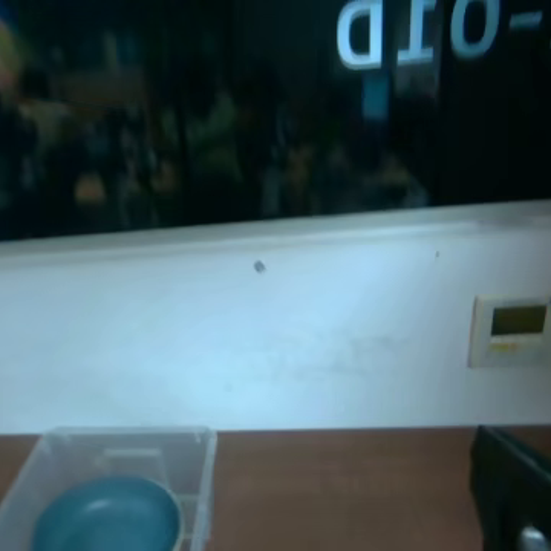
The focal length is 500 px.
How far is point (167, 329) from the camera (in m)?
0.856
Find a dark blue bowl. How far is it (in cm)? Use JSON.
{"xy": [117, 513], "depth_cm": 73.4}
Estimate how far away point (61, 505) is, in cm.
71.9
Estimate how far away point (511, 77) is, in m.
0.638
